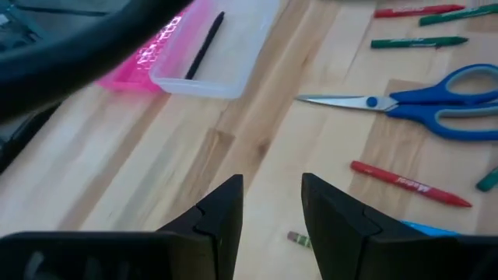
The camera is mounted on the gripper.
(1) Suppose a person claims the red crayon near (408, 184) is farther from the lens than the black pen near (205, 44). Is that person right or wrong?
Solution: wrong
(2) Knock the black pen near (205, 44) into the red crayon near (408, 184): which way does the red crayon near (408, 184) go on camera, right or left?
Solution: right
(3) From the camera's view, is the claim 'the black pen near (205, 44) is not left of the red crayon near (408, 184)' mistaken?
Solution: yes
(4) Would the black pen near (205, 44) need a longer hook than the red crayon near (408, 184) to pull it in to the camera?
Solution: yes
